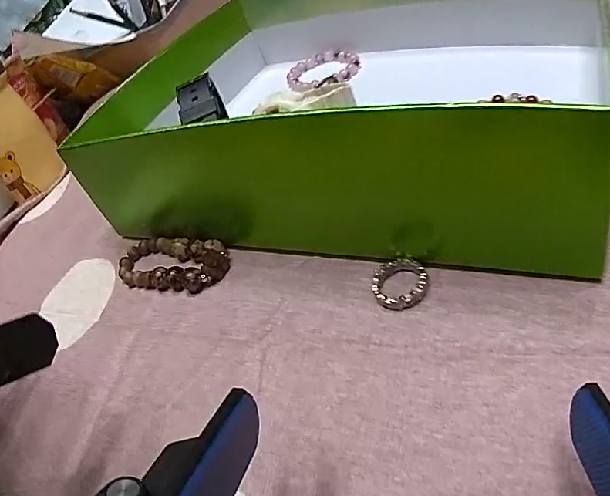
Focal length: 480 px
Determine the distance from the surface at (x=531, y=307) to the surface at (x=305, y=267).
A. 99 millimetres
B. 166 millimetres
A. 99 millimetres
I need to know: is the surface at (x=156, y=177) over 300 millimetres from the camera?
A. Yes
B. No
B. No
Which one is closer to the lens, the surface at (x=256, y=465) or the surface at (x=538, y=74), in this image?
A. the surface at (x=538, y=74)
B. the surface at (x=256, y=465)
B. the surface at (x=256, y=465)
